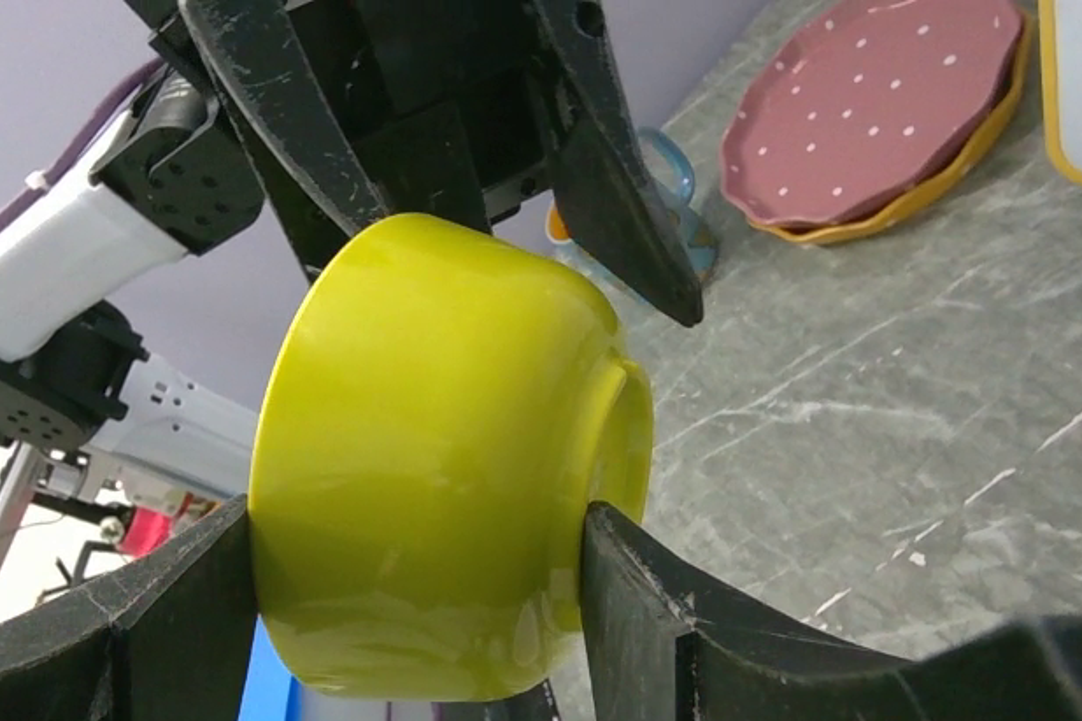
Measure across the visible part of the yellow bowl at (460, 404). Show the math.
Physical size ≈ 9.2 cm
Edges: (372, 696), (520, 252)
Size in pixels = sqrt((520 - 372)^2 + (696 - 252)^2) = 468 px
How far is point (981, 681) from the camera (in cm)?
3.9
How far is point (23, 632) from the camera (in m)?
0.080
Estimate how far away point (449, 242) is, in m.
0.154
